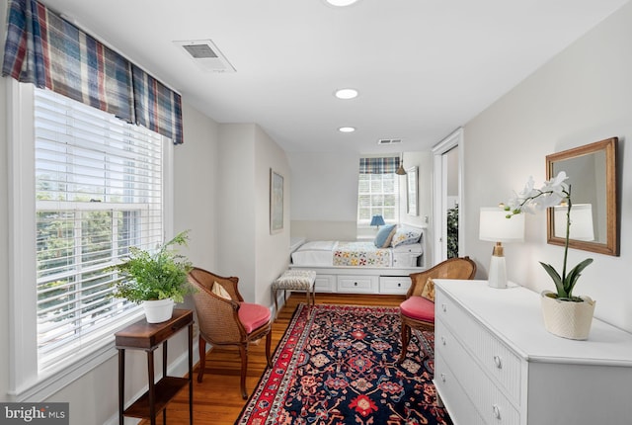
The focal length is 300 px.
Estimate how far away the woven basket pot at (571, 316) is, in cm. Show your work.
Endpoints: (541, 306), (595, 306)
True size ≈ 21.5 cm
Apparent size = 595 − 541 = 54 px
Distance from the camera = focal length × true size / apparent size = 300 × 21.5 / 54 = 119.4 cm
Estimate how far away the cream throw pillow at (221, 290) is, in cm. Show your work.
Endpoints: (212, 285), (231, 299)
True size ≈ 20.1 cm
Apparent size = √((231 − 212)² + (299 − 285)²) = 24 px
Distance from the camera = focal length × true size / apparent size = 300 × 20.1 / 24 = 251.2 cm
